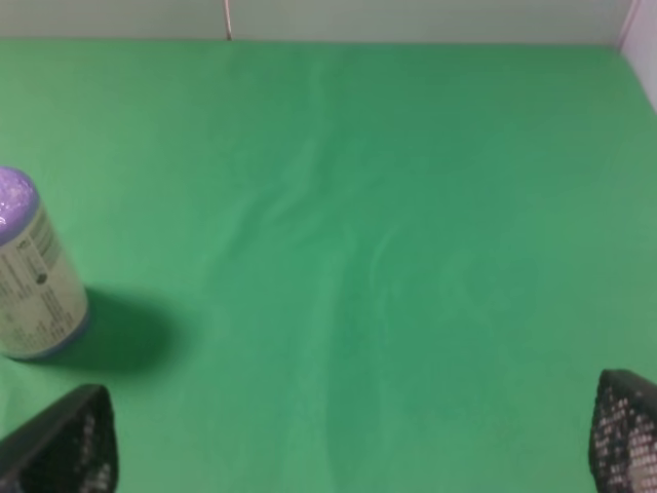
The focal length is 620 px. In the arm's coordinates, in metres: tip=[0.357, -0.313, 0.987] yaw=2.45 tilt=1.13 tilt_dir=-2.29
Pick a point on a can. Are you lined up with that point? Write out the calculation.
Can: at (32, 272)
Where the gripper would land if lowered straight down: below the picture
Offset right in the picture ≈ -0.158 m
Offset up in the picture ≈ 0.166 m
Picture right, in the arm's axes = (cos(yaw), sin(yaw)) = (cos(2.45), sin(2.45)) = (-0.770, 0.638)
Picture up, in the arm's axes = (-sin(yaw), cos(yaw)) = (-0.638, -0.770)
Move = offset right · picture right + offset up · picture up = -0.158 · (-0.770, 0.638) + 0.166 · (-0.638, -0.770) = (0.016, -0.229) m
New position = tip + move = (0.357, -0.313) + (0.016, -0.229) = (0.373, -0.542) m
Distance to move = √(0.016² + (-0.229)²) = 0.230 m
Lined up (within 0.02 m)? 0.230 ≥ 0.02, so no
